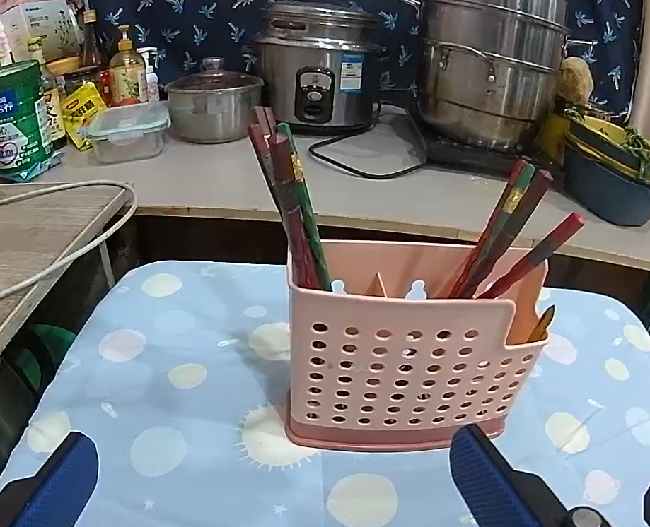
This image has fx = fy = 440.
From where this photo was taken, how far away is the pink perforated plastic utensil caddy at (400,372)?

27.0 centimetres

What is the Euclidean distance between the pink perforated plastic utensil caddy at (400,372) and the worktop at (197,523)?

17.2 centimetres

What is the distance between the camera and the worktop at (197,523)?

24.7 centimetres

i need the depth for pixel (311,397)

28.8 centimetres

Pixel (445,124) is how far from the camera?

74.5 centimetres

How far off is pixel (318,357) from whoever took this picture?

26.7 centimetres

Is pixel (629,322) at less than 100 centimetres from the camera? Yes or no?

Yes

